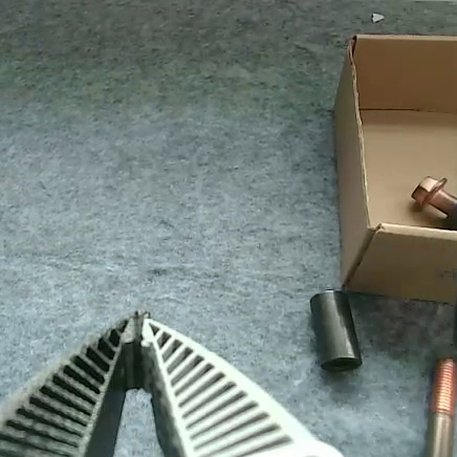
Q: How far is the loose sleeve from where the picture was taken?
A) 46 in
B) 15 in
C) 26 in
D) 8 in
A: D
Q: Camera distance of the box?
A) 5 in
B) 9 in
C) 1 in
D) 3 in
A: B
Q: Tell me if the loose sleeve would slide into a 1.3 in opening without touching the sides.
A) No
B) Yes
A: B
